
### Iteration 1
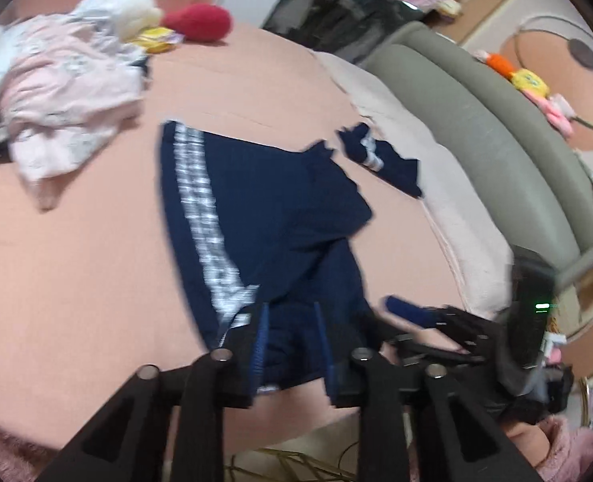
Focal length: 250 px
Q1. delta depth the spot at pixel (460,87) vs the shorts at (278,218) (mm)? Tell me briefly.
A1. It's 543 millimeters farther away.

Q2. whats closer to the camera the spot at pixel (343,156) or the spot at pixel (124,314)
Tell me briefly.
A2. Pretty sure it's the spot at pixel (124,314).

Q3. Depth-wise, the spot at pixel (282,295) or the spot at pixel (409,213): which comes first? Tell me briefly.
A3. Closer: the spot at pixel (282,295)

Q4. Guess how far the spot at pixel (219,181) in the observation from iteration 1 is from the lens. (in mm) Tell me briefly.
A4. 223 millimeters or so.

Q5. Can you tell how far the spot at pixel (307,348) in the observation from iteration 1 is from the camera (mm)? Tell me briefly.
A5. The depth is 172 millimeters.


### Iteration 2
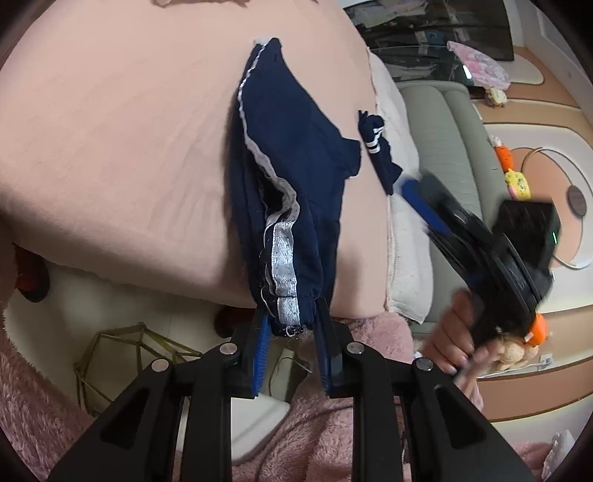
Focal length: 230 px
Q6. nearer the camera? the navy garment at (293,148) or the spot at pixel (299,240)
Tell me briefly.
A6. The spot at pixel (299,240).


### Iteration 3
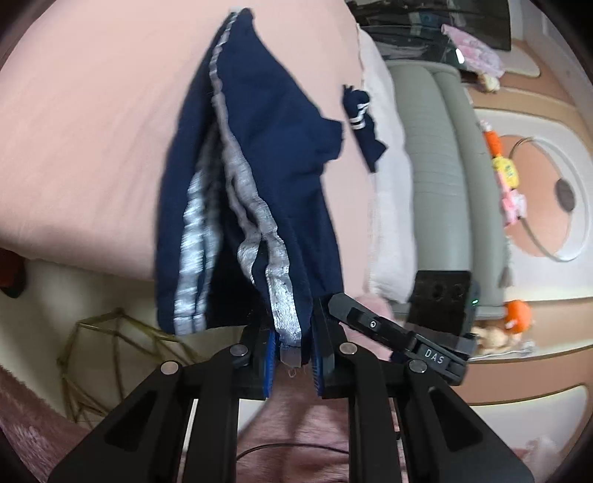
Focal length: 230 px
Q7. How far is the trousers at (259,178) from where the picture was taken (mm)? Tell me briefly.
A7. 116 millimeters from the camera.

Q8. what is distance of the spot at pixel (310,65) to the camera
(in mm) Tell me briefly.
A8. About 273 millimeters.

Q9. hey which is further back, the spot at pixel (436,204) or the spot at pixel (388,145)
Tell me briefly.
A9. the spot at pixel (436,204)

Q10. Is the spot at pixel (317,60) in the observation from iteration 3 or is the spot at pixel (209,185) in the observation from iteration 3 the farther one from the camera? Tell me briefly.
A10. My answer is the spot at pixel (317,60) in the observation from iteration 3.

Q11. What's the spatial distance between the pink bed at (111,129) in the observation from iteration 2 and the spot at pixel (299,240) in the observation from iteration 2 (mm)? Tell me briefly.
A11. I get 125 millimeters.

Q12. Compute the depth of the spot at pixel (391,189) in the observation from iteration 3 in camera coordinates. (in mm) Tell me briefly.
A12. 608 millimeters, roughly.

